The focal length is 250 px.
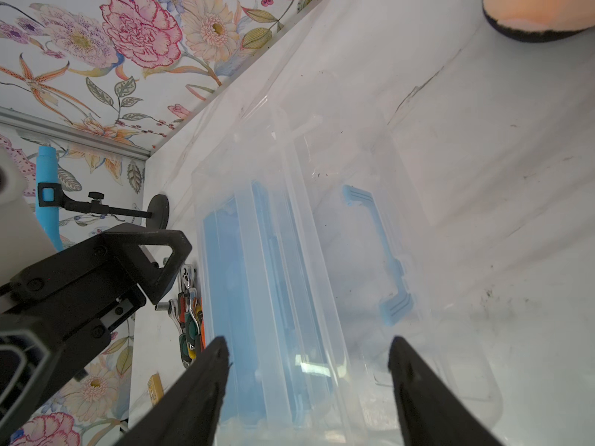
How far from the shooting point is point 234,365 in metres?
0.272

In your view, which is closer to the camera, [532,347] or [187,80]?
[532,347]

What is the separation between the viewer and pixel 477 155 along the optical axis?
227 millimetres

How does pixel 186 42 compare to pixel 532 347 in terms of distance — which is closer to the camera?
pixel 532 347

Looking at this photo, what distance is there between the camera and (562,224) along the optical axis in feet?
0.614

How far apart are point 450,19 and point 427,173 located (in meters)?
0.159

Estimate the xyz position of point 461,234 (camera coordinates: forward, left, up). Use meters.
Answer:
(0.231, -0.155, -0.010)

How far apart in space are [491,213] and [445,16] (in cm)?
20.6

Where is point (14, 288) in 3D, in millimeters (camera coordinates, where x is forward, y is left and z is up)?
(160, 172, -37)

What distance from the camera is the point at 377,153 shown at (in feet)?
0.966

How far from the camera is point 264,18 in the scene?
44.9cm

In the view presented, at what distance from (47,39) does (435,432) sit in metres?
0.744

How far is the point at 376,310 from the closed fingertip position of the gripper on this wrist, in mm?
204

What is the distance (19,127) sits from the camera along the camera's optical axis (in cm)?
65.7

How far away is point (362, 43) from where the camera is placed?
0.323 metres

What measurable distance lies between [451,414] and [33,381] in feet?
0.526

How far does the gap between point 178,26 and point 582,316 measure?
65.1 cm

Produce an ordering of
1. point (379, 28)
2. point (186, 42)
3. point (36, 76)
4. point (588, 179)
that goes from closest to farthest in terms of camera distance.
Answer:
point (588, 179)
point (379, 28)
point (186, 42)
point (36, 76)

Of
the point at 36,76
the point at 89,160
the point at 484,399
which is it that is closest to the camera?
the point at 484,399

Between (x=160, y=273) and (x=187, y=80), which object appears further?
(x=187, y=80)

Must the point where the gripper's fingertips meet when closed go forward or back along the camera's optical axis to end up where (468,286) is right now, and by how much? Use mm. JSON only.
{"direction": "forward", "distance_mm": 128}

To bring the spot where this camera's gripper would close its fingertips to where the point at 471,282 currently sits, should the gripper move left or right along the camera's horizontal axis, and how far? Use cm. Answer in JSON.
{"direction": "right", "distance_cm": 15.5}

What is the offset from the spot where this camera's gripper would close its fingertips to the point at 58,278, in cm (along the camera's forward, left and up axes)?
(7.9, 16.2, 1.2)

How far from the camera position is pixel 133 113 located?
0.675 meters

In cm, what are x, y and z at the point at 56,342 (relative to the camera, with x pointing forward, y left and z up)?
(10.9, 9.9, -4.6)

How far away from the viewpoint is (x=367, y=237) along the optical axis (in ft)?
0.956

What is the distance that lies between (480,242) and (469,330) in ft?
0.243
